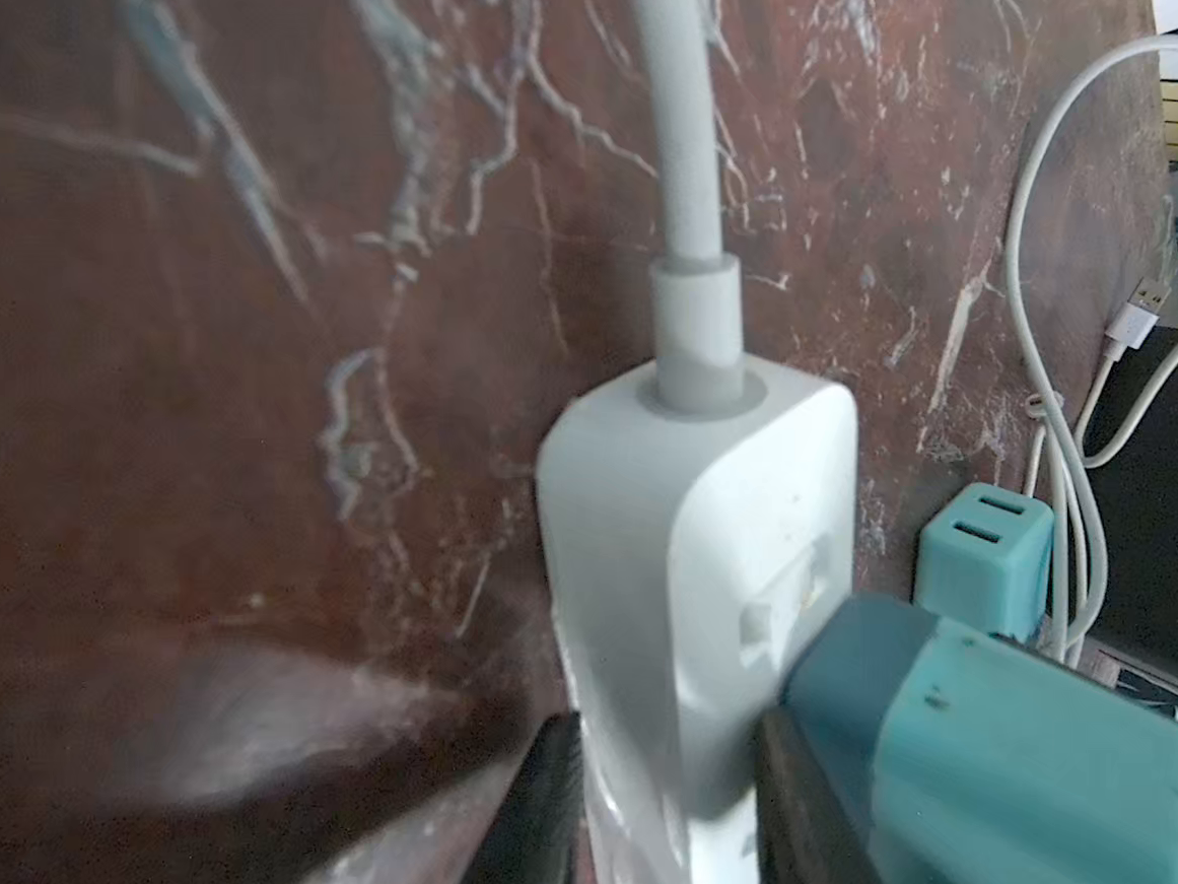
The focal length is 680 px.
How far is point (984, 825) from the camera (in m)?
0.08
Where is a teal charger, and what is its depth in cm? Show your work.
Pixel: (985, 540)
Endpoints: (919, 543), (1047, 572)
Span in the image = sqrt((1047 - 919)**2 + (572 - 543)**2) = 131 px
Real span ~ 3.7 cm
Depth = focal length * real span / span in the image = 680 * 3.7 / 131 = 19.2 cm
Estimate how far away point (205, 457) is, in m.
0.06
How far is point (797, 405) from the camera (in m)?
0.09
